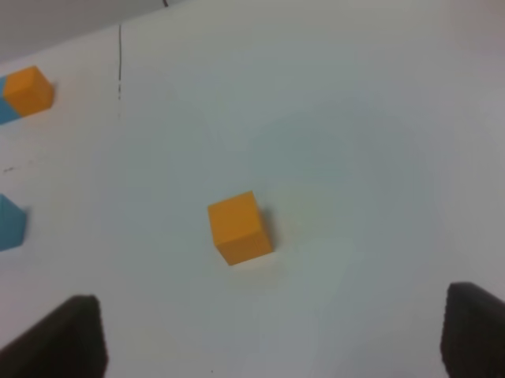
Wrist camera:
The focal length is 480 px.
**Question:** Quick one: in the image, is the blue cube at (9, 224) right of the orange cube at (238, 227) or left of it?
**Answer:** Left

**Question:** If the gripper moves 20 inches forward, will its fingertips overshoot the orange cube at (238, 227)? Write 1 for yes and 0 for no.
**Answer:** 1

